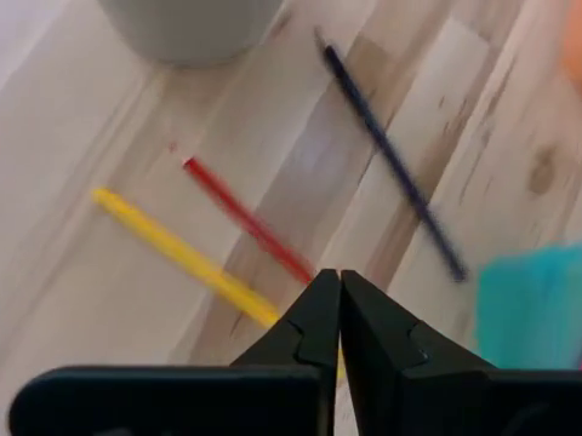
### To avoid a collision with the thin red pencil located at column 291, row 260, should the gripper sidestep left or right?
Right.

### As seen in the frame, on which horizontal side of the fingertips is the dark pencil located at column 351, row 91?
Right.

### To get to the thin red pencil located at column 291, row 260, does the dark pencil located at column 351, row 91 need to travel up or down in the frame?
Down.

